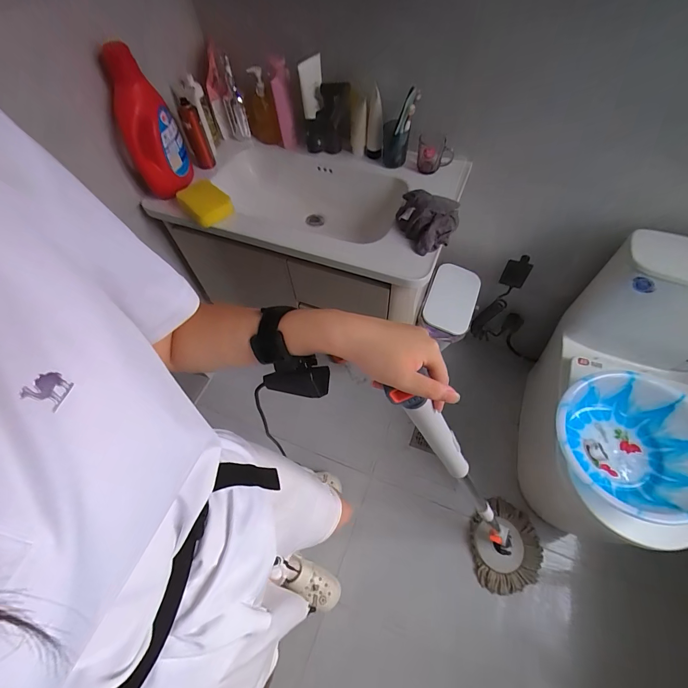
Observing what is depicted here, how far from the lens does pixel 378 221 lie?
1.008m

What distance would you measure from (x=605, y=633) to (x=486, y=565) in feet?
1.894

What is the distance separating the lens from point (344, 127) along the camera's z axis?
0.891m

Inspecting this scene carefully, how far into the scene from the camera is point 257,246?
0.823 metres

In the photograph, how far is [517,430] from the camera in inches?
49.34

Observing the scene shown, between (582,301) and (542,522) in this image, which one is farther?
(542,522)

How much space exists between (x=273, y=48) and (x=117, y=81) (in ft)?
1.100

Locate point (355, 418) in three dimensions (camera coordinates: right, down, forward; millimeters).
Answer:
(43, 274, 1273)

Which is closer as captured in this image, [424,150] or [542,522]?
[424,150]

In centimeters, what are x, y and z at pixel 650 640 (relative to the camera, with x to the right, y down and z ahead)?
(99.3, 96.1, 111.9)

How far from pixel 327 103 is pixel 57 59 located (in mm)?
561

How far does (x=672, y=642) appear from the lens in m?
1.088

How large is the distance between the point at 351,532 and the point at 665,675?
1.044 m

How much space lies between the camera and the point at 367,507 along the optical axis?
120.0 centimetres

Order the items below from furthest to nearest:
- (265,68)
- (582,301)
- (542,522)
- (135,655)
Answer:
(542,522) → (582,301) → (265,68) → (135,655)

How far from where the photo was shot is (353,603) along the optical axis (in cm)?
108.7

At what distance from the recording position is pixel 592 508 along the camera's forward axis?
0.796 metres

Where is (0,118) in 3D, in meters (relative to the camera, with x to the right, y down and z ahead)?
(-0.455, -0.299, 0.458)

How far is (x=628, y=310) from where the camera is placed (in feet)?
2.905

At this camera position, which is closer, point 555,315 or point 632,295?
point 632,295

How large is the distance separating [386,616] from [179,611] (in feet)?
3.394

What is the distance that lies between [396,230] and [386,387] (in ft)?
1.900

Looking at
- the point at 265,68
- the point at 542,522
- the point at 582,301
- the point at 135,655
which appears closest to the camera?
the point at 135,655
